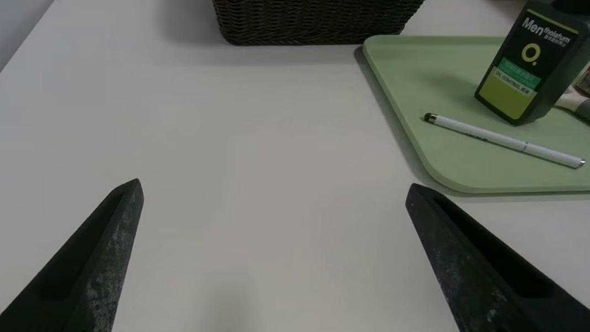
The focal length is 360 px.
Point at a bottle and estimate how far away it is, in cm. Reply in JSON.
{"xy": [553, 39], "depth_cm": 30.5}
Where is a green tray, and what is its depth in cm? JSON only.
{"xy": [428, 68], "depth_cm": 42.2}
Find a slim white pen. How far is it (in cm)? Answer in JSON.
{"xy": [480, 133], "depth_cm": 33.5}
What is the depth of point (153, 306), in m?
0.228
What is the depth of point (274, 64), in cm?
42.6
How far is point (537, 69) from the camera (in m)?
0.322
